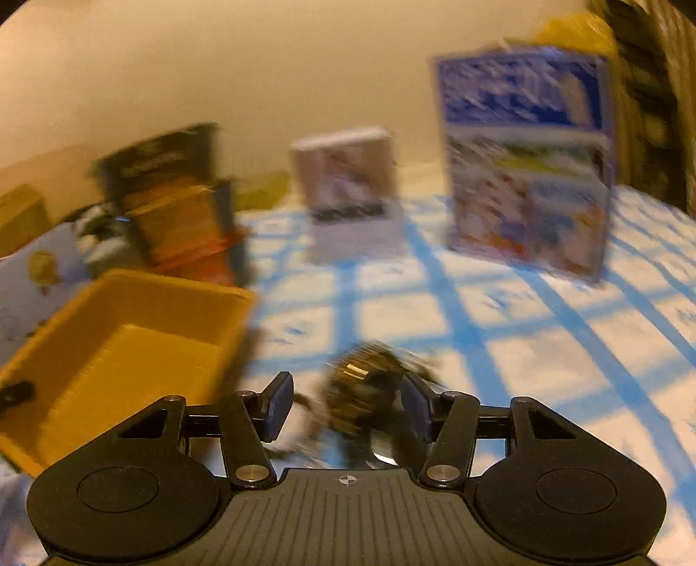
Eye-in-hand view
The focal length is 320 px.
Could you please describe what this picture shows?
A black gripper is in front of a table with a blue and white checked cloth, which holds a yellow tray, several boxes and a blurry dark and gold item in the middle.
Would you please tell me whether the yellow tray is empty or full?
The yellow tray looks empty.
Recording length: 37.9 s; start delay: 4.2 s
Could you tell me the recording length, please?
The recording length is 37.9 s.
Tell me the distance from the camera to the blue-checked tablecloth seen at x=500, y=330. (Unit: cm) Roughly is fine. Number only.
29
